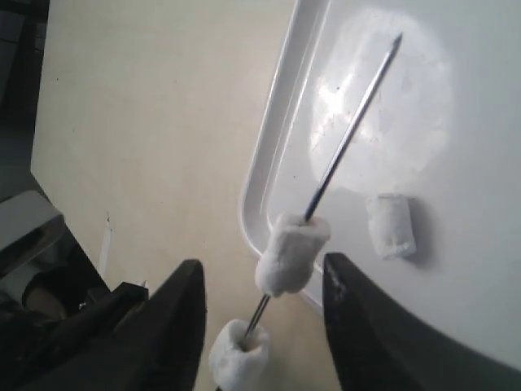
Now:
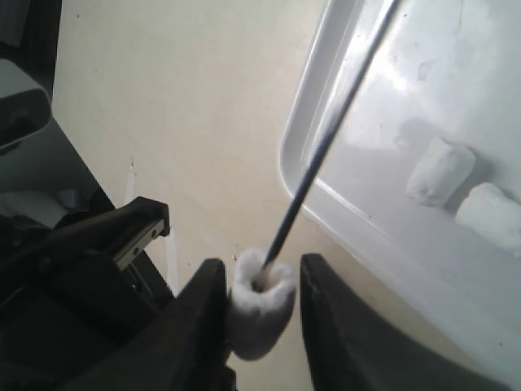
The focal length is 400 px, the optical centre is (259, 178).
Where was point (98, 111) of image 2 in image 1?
[75, 168]
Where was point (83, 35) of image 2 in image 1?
[62, 97]
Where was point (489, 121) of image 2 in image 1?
[410, 179]
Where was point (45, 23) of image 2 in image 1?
[26, 81]
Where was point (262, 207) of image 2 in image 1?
[229, 258]
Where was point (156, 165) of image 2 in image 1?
[131, 220]
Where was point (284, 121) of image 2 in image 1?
[245, 178]
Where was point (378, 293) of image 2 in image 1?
hidden
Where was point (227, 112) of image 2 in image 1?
[195, 169]
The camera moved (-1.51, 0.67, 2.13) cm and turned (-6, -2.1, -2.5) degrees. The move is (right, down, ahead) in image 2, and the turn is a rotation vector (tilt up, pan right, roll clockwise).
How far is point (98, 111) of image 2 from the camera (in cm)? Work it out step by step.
In image 1: (75, 168)
Lens distortion: small
With the camera's turn undone = (75, 168) rotated by (6, 2.1, 2.5) degrees = (92, 119)
Shift in y = 119 - 111 = 8 px, too small to triangulate
Estimated depth ≈ 54.0 cm
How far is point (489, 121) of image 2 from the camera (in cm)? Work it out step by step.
In image 1: (410, 179)
Lens distortion: small
With the camera's turn undone = (410, 179) rotated by (6, 2.1, 2.5) degrees = (428, 144)
Shift in x = 428 - 489 = -61 px
Pixels from centre = 428 - 259 = 169 px
Depth = (focal length * move right - pixels from centre * move ahead) / shift = (400 * (-1.51) - 169 * 2.13) / (-61) = (-604 - 359.97) / (-61) = -963.97 / (-61) = 15.8 cm
